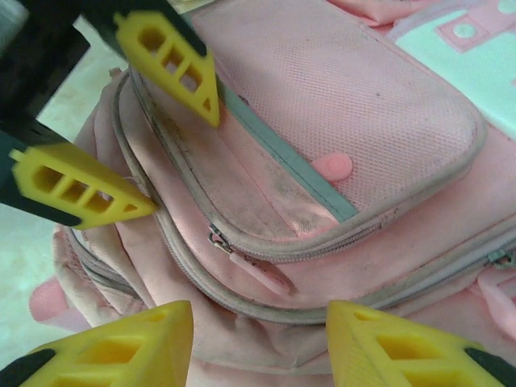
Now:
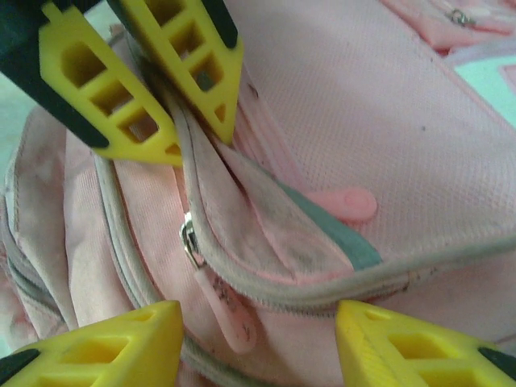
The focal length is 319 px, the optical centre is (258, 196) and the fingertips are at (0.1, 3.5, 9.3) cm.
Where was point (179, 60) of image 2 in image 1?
[170, 75]
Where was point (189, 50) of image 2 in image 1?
[176, 66]
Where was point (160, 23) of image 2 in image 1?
[153, 53]
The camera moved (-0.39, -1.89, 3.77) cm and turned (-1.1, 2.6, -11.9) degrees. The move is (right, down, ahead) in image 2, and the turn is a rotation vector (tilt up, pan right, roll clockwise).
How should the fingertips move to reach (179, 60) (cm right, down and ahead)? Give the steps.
Same point in image 1: (170, 75)
Lens distortion: too large to triangulate
Depth ≈ 9.8 cm
Right of the camera = (x - centre x) * depth / focal length = (179 - 258) * 9.8 / 319 = -2.4 cm
Down from the camera = (y - centre y) * depth / focal length = (60 - 196) * 9.8 / 319 = -4.2 cm
Offset = (right, down, depth) - fingertips = (-2.4, -4.2, 9.8) - (0.1, 3.5, 9.3) = (-2.5, -7.7, 0.5) cm
Between the fingers? no
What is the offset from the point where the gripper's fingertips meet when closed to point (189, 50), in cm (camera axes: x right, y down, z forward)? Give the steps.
Same point in image 1: (176, 66)
Lens distortion: small
Without the rotation = (176, 66) rotated by (1.1, -2.6, 11.9) degrees = (190, 41)
Shift in y = 41 - 50 = -9 px, too small to triangulate
Depth ≈ 10.6 cm
Right of the camera = (x - centre x) * depth / focal length = (189 - 258) * 10.6 / 319 = -2.3 cm
Down from the camera = (y - centre y) * depth / focal length = (50 - 196) * 10.6 / 319 = -4.9 cm
Offset = (right, down, depth) - fingertips = (-2.3, -4.9, 10.6) - (0.1, 3.5, 9.3) = (-2.4, -8.4, 1.3) cm
Between the fingers? no
